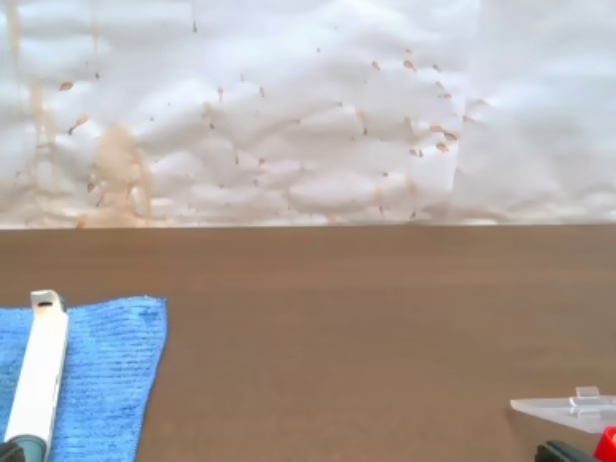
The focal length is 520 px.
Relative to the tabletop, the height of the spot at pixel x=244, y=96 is 14 centimeters.
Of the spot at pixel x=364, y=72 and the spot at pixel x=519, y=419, the spot at pixel x=519, y=419 is lower.
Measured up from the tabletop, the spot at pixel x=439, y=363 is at 0 centimeters.
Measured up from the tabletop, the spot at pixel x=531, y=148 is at 9 centimeters.
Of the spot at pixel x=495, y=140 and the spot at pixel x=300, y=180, the spot at pixel x=495, y=140 is higher.
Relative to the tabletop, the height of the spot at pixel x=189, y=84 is 16 centimeters.
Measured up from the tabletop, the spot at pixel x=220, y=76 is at 16 centimeters.
